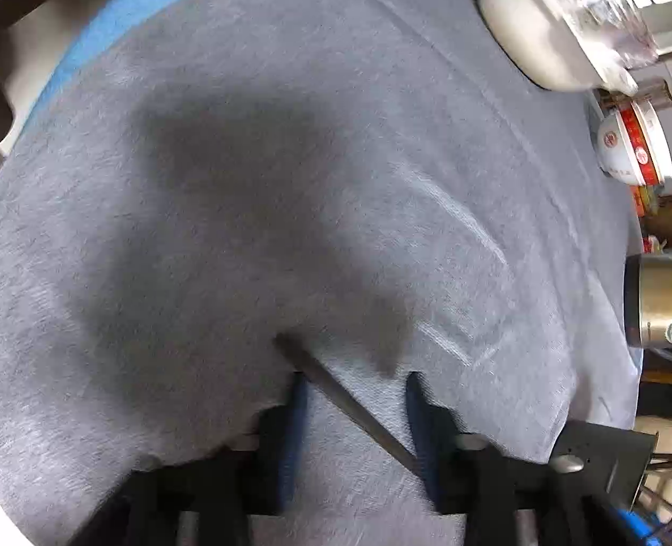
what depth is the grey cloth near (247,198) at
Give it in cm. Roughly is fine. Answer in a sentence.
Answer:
Measured from the camera, the grey cloth near (247,198) is 12 centimetres away.
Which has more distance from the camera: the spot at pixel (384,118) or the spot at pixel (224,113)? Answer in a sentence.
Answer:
Of the spot at pixel (224,113) and the spot at pixel (384,118), the one sitting further away is the spot at pixel (384,118).
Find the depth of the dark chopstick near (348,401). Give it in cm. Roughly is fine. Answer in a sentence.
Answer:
From the look of it, the dark chopstick near (348,401) is 13 centimetres from the camera.
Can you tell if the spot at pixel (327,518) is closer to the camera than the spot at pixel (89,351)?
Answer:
nope
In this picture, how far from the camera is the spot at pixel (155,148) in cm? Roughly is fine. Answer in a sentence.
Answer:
The spot at pixel (155,148) lies at roughly 10 centimetres from the camera.
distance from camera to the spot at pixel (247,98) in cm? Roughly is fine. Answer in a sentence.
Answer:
Along the camera's viewing axis, the spot at pixel (247,98) is 12 centimetres out.
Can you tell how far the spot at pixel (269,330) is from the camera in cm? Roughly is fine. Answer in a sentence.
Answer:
From the viewpoint of this photo, the spot at pixel (269,330) is 12 centimetres away.
